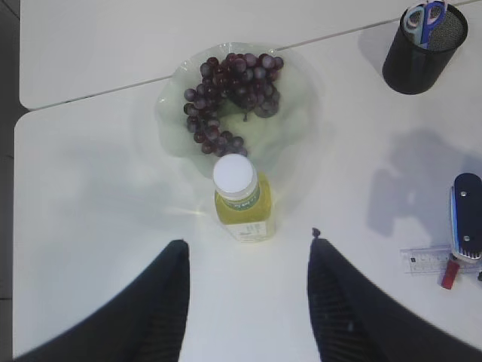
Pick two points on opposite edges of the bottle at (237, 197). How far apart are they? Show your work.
Actual size: about 6.1 cm
Edges: (214, 200), (270, 195)
Size in the image = sqrt((270 - 214)^2 + (200 - 195)^2) = 56 px
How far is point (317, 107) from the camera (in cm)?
58.0
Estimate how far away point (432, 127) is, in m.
0.546
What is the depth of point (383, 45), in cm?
60.4
